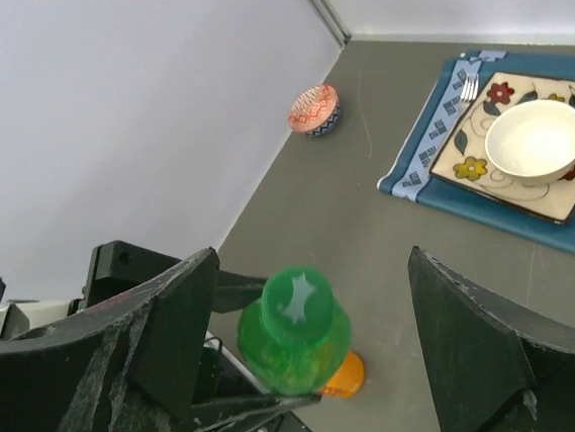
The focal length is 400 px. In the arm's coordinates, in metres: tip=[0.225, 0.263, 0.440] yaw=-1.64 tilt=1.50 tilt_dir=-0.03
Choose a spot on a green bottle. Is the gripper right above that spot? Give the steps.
Green bottle: pixel (295, 330)
Spot straight below the gripper: (507, 404)
Gap right in the image ≈ -0.025 m
Gap up in the image ≈ -0.016 m, after correcting for the viewing angle (in raw pixels, the point is above the landing spot)
Image right, in the arm's axes = (cos(yaw), sin(yaw)) = (cos(-1.64), sin(-1.64)) = (-0.069, -0.998)
Image up, in the arm's axes = (-sin(yaw), cos(yaw)) = (0.998, -0.069)
Move = gap right × image right + gap up × image up = -0.025 × (-0.069, -0.998) + (-0.016) × (0.998, -0.069) = (-0.014, 0.026) m
Goal = tip + move = (0.225, 0.263) + (-0.014, 0.026) = (0.211, 0.289) m
Length of the move = √((-0.014)² + 0.026²) = 0.030 m
Lined up (within 0.02 m)? 0.030 ≥ 0.02, so no
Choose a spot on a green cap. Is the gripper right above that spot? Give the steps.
Green cap: pixel (297, 299)
Spot straight below the gripper: (507, 404)
Gap right in the image ≈ -0.020 m
Gap up in the image ≈ -0.005 m, after correcting for the viewing angle (in raw pixels, the point is above the landing spot)
Image right, in the arm's axes = (cos(yaw), sin(yaw)) = (cos(-1.64), sin(-1.64)) = (-0.069, -0.998)
Image up, in the arm's axes = (-sin(yaw), cos(yaw)) = (0.998, -0.069)
Move = gap right × image right + gap up × image up = -0.020 × (-0.069, -0.998) + (-0.005) × (0.998, -0.069) = (-0.004, 0.020) m
Goal = tip + move = (0.225, 0.263) + (-0.004, 0.020) = (0.221, 0.283) m
Length of the move = √((-0.004)² + 0.020²) = 0.02040 m
Lined up (within 0.02 m)? 0.02040 ≥ 0.02, so no
